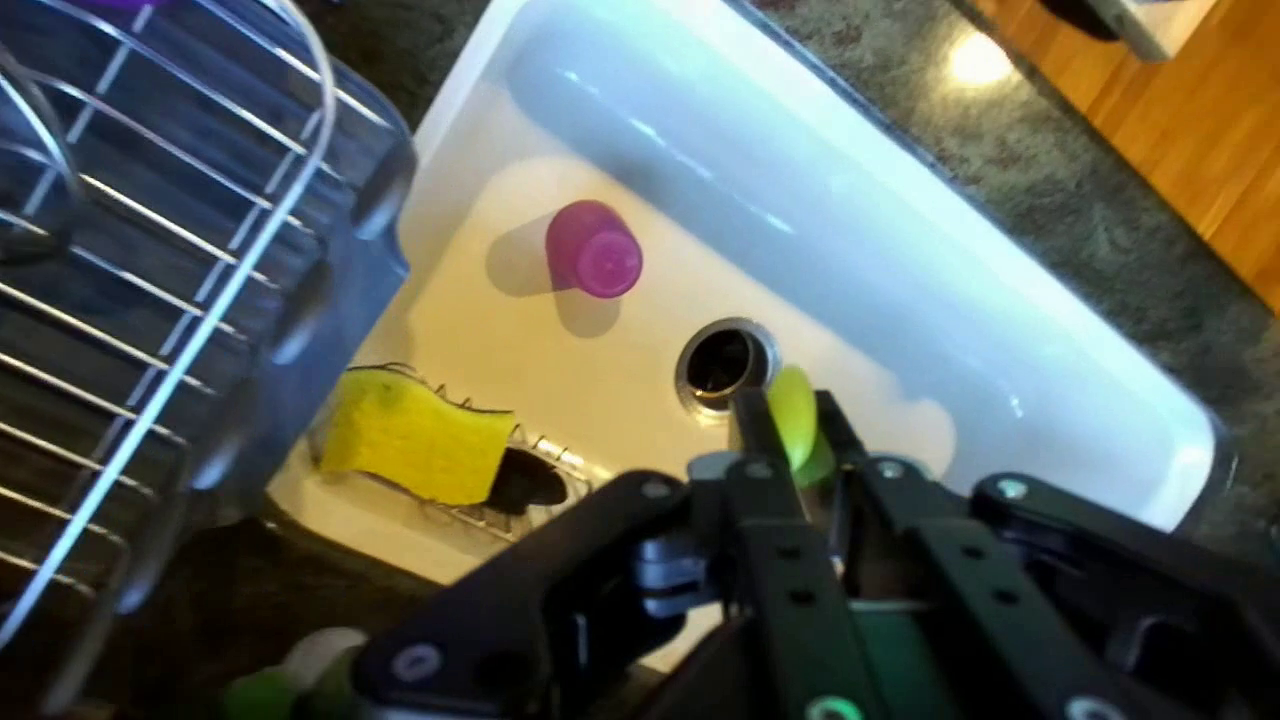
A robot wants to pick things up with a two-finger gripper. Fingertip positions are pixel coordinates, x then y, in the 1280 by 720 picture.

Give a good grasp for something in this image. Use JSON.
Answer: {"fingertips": [[566, 292], [625, 210]]}

